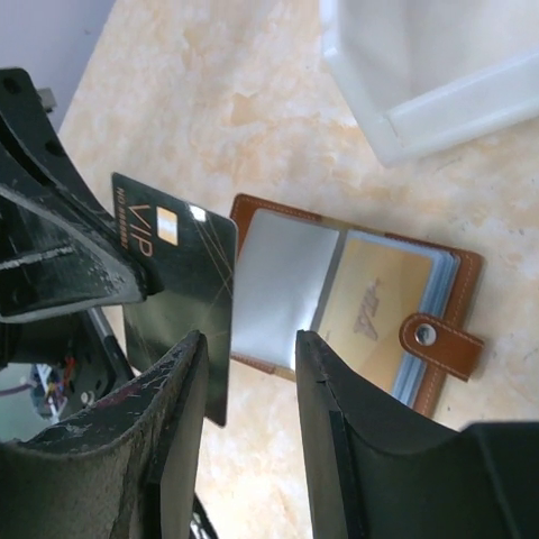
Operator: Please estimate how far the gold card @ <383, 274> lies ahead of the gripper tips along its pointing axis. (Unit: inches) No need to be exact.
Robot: 4in
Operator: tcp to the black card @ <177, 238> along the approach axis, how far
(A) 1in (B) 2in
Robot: A
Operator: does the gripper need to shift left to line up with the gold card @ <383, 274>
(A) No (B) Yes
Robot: A
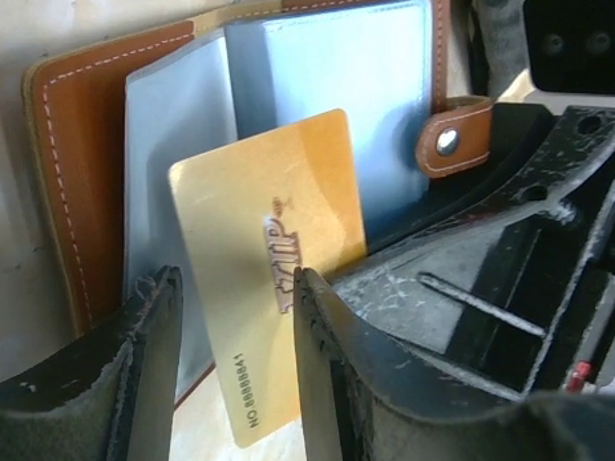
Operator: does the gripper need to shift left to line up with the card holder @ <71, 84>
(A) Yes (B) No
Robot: A
